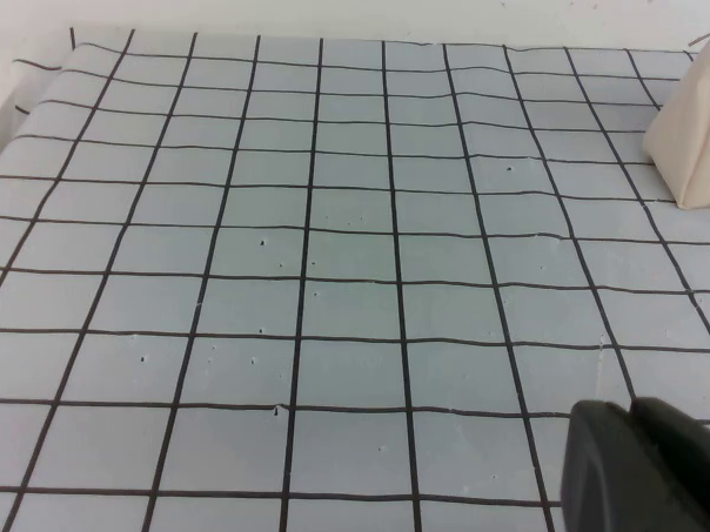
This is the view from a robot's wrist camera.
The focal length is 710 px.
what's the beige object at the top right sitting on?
the white surface with black grid lines
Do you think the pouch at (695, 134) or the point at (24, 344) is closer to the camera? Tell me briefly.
The point at (24, 344) is nearer the lens.
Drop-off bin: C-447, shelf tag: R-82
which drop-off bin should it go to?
It should go to bin C-447.
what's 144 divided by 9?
16
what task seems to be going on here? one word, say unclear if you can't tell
Unclear
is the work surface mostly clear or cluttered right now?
It's mostly clear.
